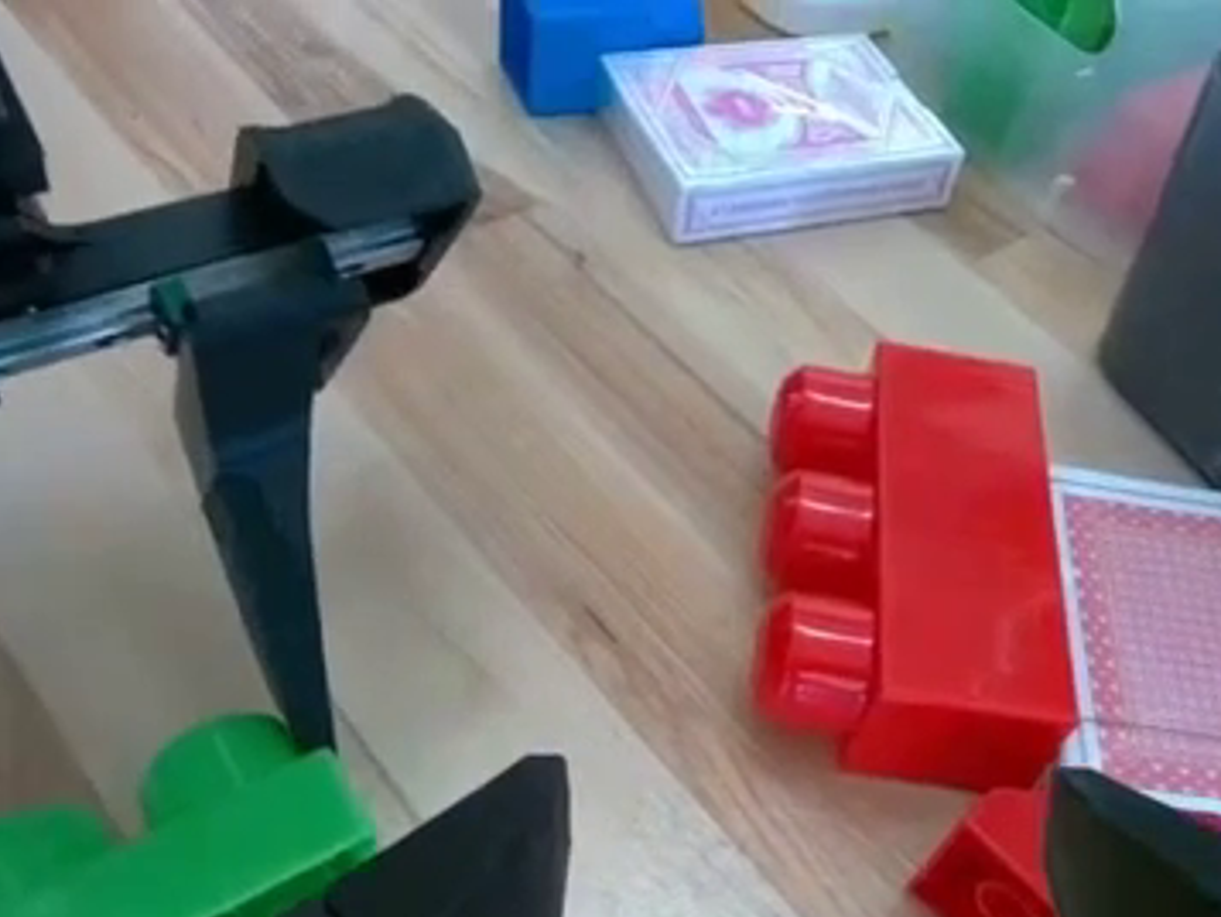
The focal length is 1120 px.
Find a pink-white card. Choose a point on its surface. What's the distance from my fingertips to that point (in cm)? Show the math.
Where the fingertips would meet: at (813, 806), depth ≈ 10.9 cm
Pink-white card: at (778, 135), depth ≈ 31.8 cm
Forward = object depth - fingertip depth = 31.8 - 10.9 = 20.9 cm
Right of the fingertips ≈ 1.0 cm
Down from the fingertips ≈ -15.6 cm
Straight-line distance = √(forward² + right² + down²) = √(20.9² + 1.0² + (-15.6)²) = 26.1 cm
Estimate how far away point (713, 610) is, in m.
0.243
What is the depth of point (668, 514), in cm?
25.6
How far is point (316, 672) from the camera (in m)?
0.197
